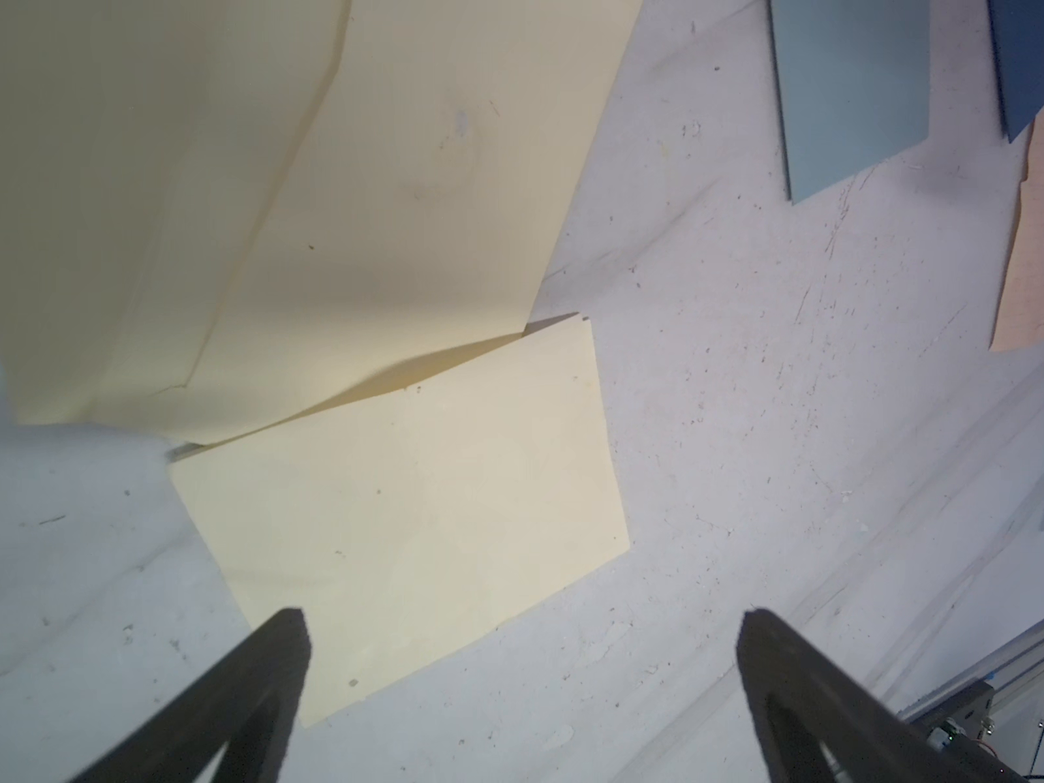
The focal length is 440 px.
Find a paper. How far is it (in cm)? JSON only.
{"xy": [411, 512], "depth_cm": 16.2}
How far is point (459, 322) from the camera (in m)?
0.154
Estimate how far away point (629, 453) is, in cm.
19.9
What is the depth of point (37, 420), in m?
0.117
